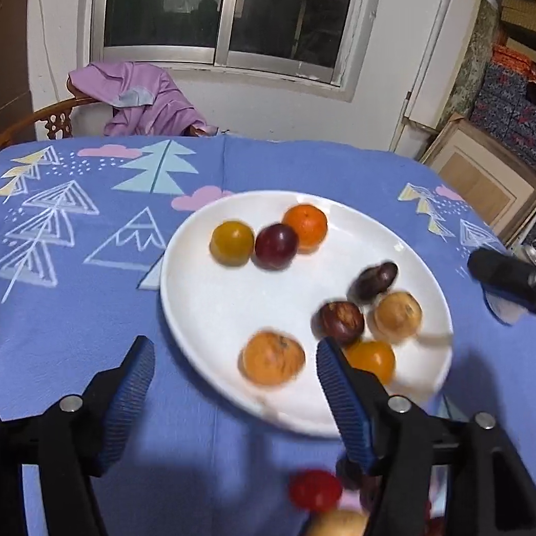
Which of the tan fruit at (397, 316) or the orange at (306, 227) would a wiper moving downward from the image's top border reach sooner? -> the orange
Reading the scene right to left like a line of text, which comes first, the dark plum or the tan fruit at (397, 316)? -> the tan fruit
Does nudging the dark plum toward the left edge of the picture mean closing in on the tan fruit at (397, 316) sideways? -> no
To spot the purple garment at (137, 96) near the end of an edge-to-edge sweep of the photo, should the sweep begin at the left or right edge? -> right
